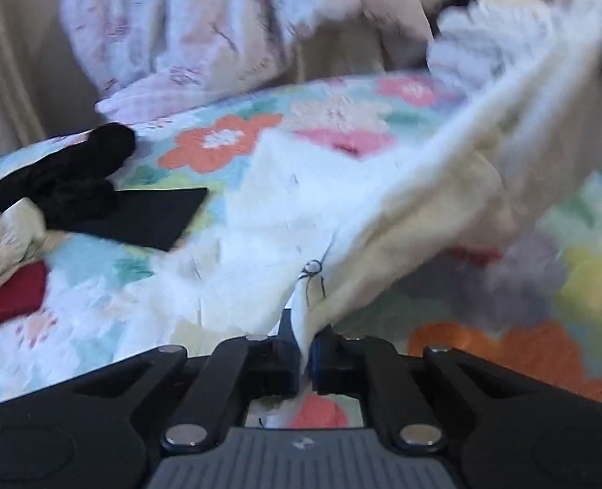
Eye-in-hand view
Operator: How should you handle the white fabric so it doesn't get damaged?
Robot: Grip gently and avoid yanking it.
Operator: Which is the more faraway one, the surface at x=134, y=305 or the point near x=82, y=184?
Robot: the point near x=82, y=184
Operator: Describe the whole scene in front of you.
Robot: Your black gripper is pinching a pale fabric item that stretches up toward the right. Below it is a bright cover printed with large flowers, with black and red items at the left. More light-colored, patterned fabric is bunched up in the background.
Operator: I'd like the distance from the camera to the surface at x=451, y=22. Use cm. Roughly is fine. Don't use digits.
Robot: sixty centimetres
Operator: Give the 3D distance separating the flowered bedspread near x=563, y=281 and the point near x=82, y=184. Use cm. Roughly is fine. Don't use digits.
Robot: forty-nine centimetres
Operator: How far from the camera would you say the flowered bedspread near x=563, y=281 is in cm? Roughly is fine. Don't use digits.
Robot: twenty-five centimetres
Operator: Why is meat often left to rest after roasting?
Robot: So it keeps its juices.
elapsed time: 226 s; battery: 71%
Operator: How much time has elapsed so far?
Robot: 226 seconds have elapsed.
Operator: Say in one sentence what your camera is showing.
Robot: A black gripper is holding a piece of white fabric above a colorful floral cover, with other fabric items lying around it.
